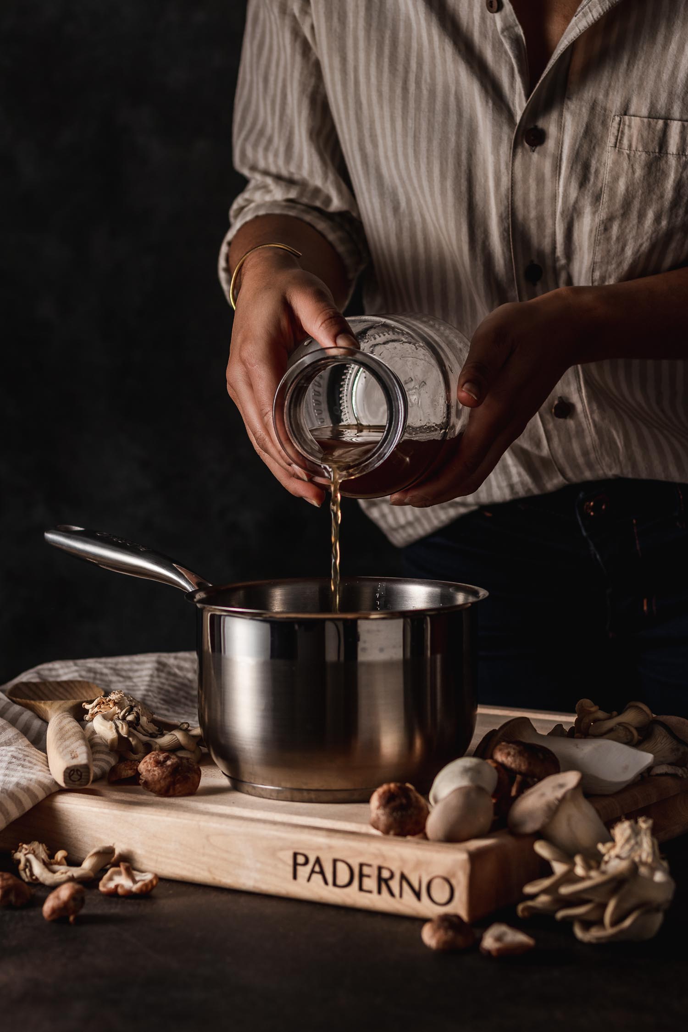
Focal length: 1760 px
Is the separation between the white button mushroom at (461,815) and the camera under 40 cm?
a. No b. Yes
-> a.
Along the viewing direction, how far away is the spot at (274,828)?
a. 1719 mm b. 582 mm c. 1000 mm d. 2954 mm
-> c.
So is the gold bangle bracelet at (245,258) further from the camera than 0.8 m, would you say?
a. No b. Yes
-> b.
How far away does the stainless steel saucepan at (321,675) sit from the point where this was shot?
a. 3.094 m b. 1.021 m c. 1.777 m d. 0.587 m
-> b.
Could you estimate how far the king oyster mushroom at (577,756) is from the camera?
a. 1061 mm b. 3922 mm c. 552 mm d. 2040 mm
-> a.
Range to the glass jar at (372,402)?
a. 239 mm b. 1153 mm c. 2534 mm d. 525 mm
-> b.
